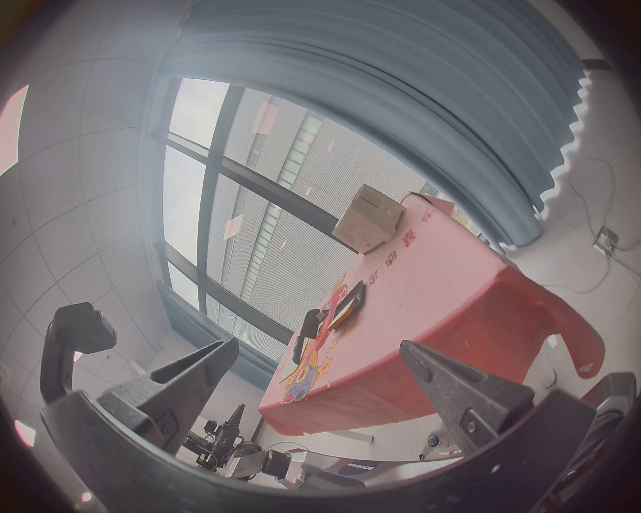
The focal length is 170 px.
farther of point [385, 274] and point [200, 209] = point [200, 209]
camera-to-point [295, 397] distance (centimetres) = 41.6
point [361, 301] depth estimate (centimetres) = 42.6
more distant of point [252, 162] / point [379, 235] = point [252, 162]
